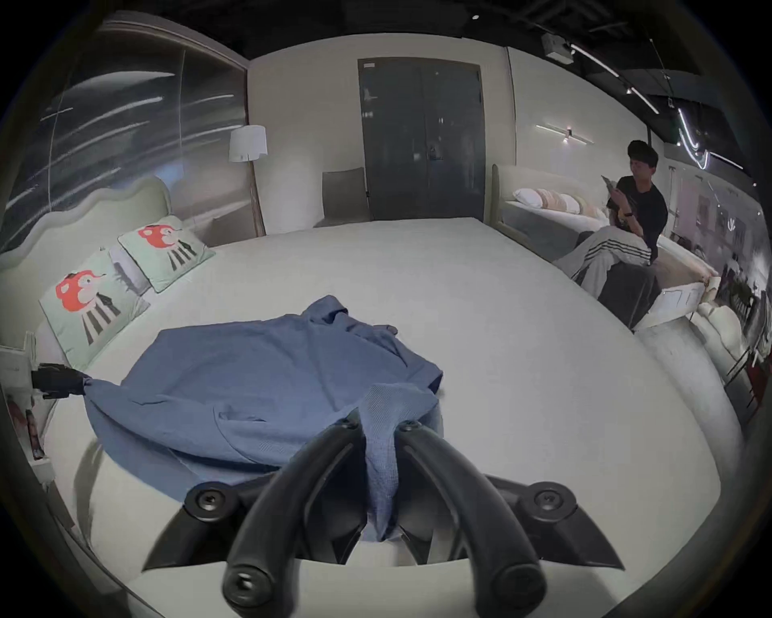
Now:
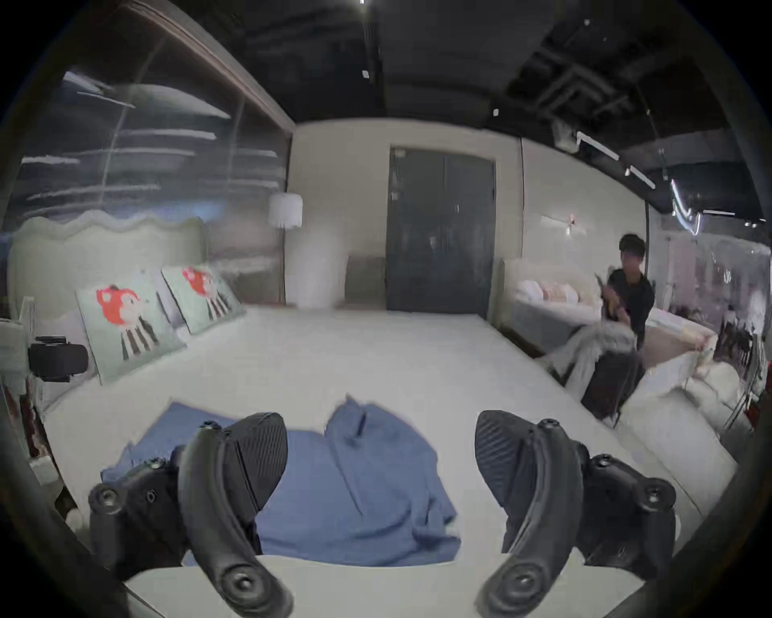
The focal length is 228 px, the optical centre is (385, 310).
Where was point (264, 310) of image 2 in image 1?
[234, 245]
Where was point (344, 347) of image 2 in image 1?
[315, 262]
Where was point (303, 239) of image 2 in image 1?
[274, 171]
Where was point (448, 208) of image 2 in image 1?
[431, 116]
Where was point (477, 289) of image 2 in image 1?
[470, 195]
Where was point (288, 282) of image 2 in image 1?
[266, 218]
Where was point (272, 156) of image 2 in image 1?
[228, 97]
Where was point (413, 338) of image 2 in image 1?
[399, 242]
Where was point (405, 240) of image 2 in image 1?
[386, 153]
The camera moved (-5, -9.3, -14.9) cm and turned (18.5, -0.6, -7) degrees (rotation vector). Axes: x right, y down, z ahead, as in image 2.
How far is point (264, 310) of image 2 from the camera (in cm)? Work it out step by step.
In image 1: (234, 245)
Lens distortion: too large to triangulate
Depth by eye ≈ 131.4 cm
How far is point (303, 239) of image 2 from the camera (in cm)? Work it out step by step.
In image 1: (274, 171)
Lens distortion: too large to triangulate
Depth by eye ≈ 278.2 cm
